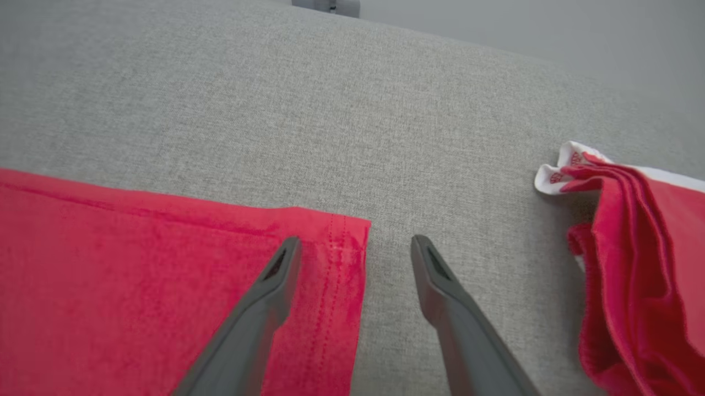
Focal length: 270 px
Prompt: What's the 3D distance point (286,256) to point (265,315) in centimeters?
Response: 2.4 cm

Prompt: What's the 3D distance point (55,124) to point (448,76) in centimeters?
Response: 23.8 cm

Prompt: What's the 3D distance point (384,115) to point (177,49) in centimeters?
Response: 14.0 cm

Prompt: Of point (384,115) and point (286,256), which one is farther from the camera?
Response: Point (384,115)

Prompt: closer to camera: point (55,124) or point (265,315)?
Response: Point (265,315)

